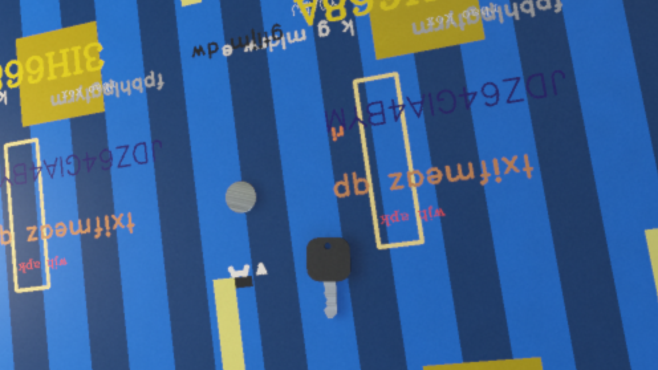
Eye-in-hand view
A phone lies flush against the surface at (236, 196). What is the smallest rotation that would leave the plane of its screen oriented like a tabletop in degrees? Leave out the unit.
0

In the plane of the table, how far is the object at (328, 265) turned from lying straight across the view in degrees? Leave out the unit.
88

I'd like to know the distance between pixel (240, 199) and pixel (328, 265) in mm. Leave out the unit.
67

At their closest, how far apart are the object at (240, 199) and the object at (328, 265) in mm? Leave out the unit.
41

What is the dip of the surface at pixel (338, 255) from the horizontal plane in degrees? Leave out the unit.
0

